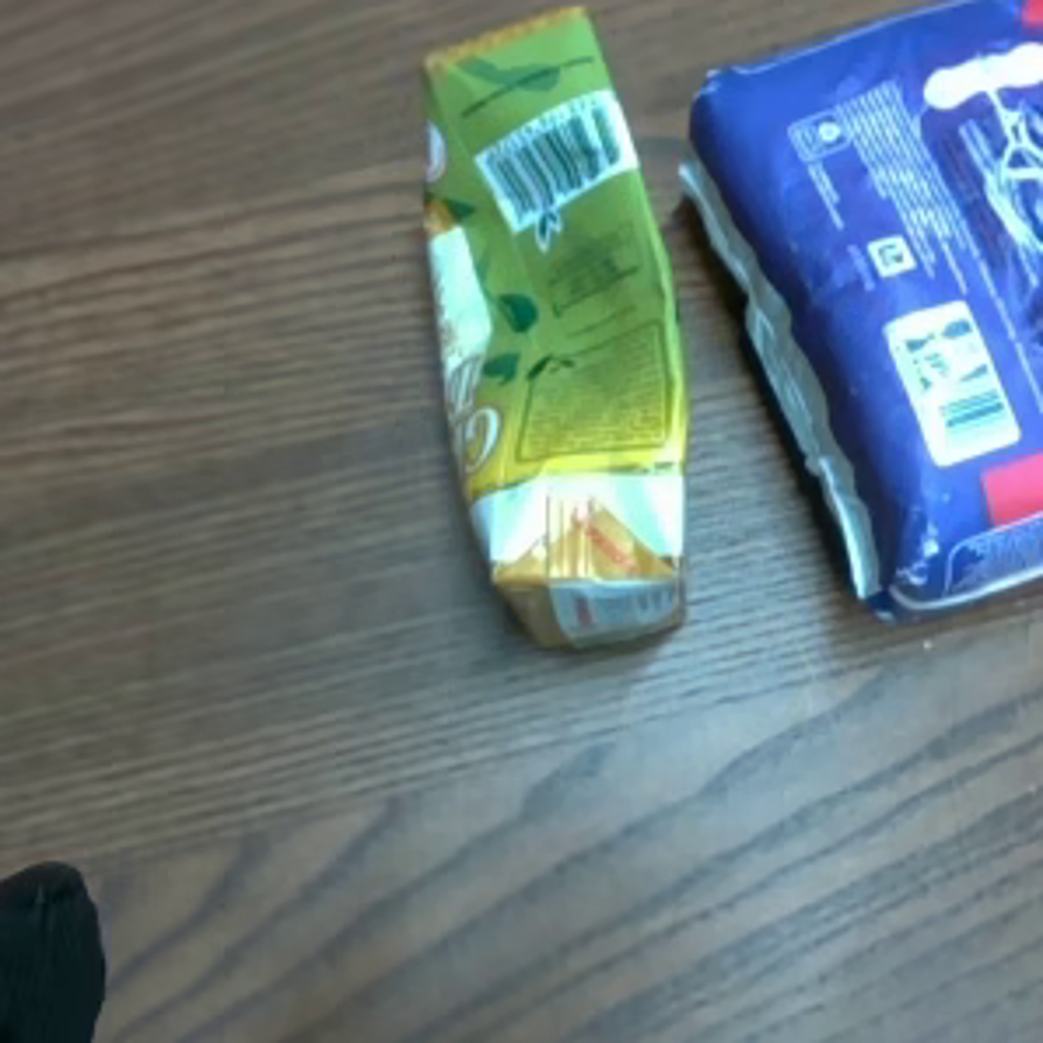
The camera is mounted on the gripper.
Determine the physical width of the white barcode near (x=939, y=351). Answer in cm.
1.8 centimeters.

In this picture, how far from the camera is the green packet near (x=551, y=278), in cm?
24.0 centimeters.

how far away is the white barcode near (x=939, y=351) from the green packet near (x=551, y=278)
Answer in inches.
3.3 inches.

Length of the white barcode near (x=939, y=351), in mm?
32 millimeters.

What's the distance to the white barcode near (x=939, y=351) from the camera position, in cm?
23.6 centimeters.

